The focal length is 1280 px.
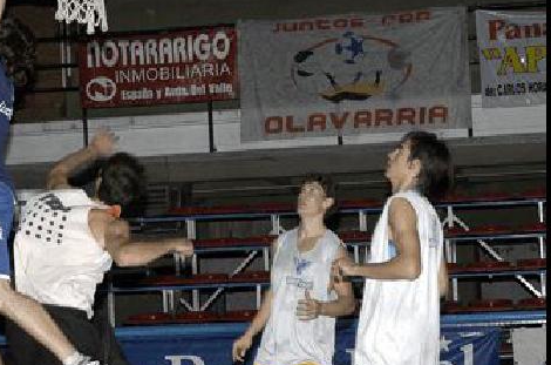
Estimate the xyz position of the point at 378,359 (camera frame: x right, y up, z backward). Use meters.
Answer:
(0.51, -0.87, -6.38)

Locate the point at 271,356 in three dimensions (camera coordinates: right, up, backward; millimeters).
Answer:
(-27, -1105, -8188)

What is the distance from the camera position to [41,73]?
66.2 feet

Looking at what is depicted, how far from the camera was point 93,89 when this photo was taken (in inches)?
680

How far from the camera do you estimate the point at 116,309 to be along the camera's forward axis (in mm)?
21084

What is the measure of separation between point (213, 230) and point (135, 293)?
168cm

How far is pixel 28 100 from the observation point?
65.5 ft

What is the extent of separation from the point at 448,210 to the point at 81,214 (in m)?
11.1

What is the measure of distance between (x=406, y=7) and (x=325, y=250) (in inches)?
451

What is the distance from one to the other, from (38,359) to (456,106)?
10.2 metres

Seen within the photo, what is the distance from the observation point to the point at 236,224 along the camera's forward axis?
2175cm

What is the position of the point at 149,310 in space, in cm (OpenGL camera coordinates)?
(-219, -222, -2226)

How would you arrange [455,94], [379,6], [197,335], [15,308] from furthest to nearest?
[379,6] → [455,94] → [197,335] → [15,308]

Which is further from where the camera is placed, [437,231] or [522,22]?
[522,22]

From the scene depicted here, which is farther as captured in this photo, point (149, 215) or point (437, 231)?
point (149, 215)

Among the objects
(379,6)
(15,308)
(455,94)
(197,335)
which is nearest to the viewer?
(15,308)

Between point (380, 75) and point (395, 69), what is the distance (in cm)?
21

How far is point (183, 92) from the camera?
17040 millimetres

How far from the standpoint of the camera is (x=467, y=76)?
16134mm

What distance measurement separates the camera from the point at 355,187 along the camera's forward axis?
20212 millimetres

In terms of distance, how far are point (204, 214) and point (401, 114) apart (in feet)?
10.6

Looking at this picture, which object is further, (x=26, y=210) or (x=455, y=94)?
(x=455, y=94)

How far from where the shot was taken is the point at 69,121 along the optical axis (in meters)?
17.2
